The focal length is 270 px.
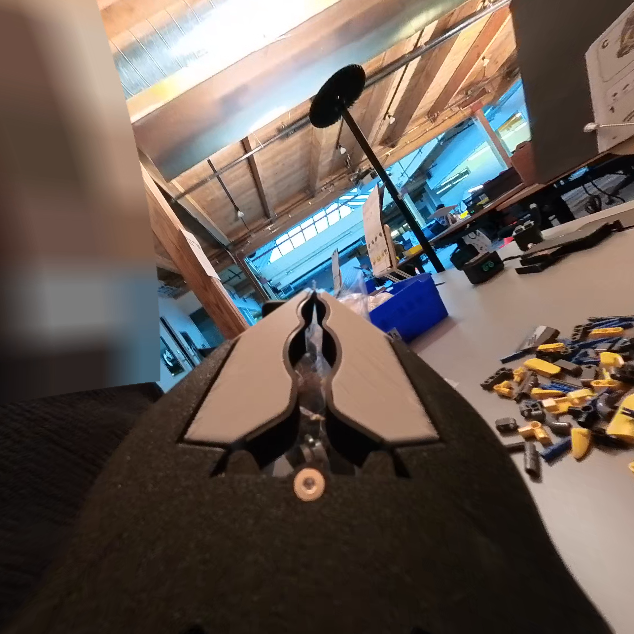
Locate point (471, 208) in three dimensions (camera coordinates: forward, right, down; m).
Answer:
(2.374, 1.378, -0.968)

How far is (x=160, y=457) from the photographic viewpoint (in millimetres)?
60

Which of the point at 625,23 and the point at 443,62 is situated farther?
the point at 443,62

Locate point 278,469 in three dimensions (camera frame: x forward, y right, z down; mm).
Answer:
(400, -58, 229)

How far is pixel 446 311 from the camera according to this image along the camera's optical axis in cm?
57.0

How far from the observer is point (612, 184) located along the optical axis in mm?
3588

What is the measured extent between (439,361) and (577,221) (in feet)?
1.91

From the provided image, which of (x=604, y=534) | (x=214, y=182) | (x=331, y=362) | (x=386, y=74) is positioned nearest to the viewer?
(x=331, y=362)

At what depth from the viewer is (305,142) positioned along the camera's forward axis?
4.78m

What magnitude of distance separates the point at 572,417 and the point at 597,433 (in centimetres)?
2.9

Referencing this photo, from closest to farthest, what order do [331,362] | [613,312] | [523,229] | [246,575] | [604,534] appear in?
[246,575] < [331,362] < [604,534] < [613,312] < [523,229]

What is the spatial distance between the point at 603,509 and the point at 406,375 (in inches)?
6.48

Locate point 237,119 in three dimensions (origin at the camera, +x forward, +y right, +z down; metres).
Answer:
(2.200, -0.660, -1.635)

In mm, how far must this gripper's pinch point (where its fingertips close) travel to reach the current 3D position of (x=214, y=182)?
4980

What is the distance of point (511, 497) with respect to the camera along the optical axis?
0.05m

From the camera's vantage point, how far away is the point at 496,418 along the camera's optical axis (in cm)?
24.2

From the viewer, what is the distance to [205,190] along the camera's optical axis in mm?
4363

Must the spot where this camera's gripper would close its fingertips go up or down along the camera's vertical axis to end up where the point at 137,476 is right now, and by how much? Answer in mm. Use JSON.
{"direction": "down", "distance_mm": 49}

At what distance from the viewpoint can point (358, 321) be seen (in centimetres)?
10.7

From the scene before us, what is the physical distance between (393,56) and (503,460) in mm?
5535

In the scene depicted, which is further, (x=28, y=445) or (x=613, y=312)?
(x=613, y=312)

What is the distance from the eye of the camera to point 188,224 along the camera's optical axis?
16.335 ft

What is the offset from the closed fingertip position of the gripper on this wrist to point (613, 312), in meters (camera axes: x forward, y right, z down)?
(0.125, 0.309, 0.010)

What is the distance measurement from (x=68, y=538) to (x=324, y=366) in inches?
7.34

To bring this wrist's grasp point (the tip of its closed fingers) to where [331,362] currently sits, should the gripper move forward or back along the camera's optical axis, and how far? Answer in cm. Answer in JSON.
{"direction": "back", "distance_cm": 4.6}

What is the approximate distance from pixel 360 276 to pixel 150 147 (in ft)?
8.90

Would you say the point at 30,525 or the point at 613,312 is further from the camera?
the point at 613,312
